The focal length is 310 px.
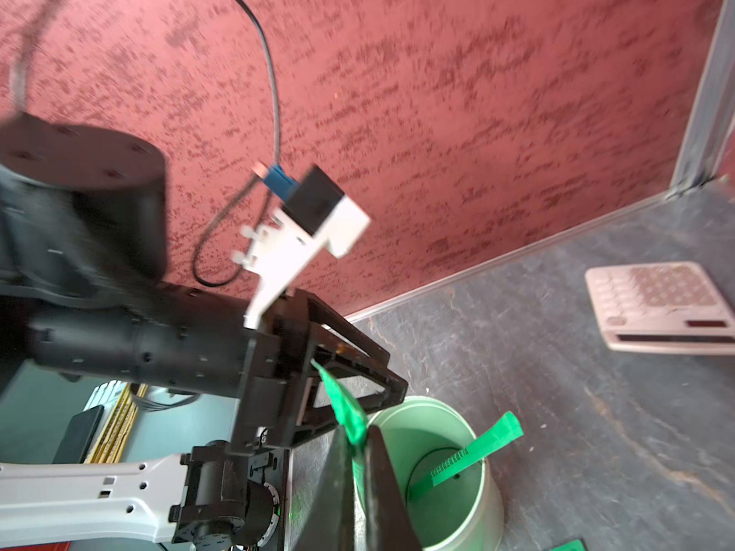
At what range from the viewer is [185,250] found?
0.505 metres

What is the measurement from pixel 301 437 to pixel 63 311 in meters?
0.136

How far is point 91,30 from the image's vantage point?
0.317 metres

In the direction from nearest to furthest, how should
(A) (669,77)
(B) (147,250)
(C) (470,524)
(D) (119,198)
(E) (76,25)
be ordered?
(D) (119,198)
(B) (147,250)
(C) (470,524)
(E) (76,25)
(A) (669,77)

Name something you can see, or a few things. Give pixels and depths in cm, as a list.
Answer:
- cup (474, 514): 22.0 cm

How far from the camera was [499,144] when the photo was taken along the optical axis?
454 mm

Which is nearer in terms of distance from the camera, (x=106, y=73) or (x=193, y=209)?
(x=106, y=73)

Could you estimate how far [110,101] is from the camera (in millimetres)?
360

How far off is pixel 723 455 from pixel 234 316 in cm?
44.9

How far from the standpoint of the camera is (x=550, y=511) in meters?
0.321

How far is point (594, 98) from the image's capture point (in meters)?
0.430

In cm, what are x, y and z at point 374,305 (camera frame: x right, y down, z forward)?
(1.3, 5.6, 64.8)

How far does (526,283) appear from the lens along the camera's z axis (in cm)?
48.9

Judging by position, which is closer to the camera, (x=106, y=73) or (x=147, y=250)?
(x=147, y=250)

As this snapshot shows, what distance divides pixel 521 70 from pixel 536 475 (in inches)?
17.65

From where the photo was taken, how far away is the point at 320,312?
0.225 meters

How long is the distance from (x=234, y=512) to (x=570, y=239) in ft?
1.895

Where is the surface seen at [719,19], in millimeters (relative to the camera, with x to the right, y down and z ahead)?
(436, -295, 386)
